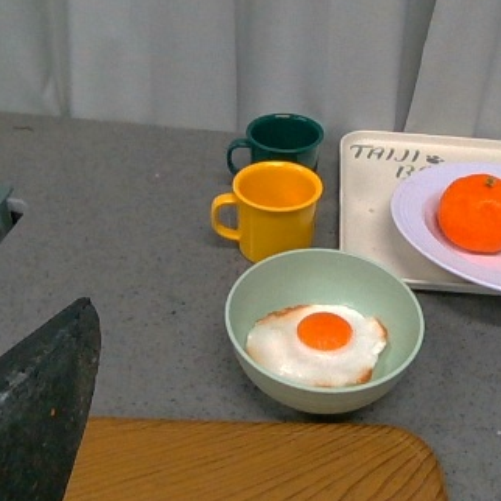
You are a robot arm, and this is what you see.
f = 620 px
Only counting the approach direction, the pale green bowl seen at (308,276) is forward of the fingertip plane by 12.1 inches.
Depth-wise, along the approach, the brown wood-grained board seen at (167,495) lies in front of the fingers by 5.7 inches.
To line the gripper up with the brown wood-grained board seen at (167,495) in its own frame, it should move 3.3 inches left and 9.9 inches down.
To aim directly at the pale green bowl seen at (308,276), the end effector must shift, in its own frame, down.
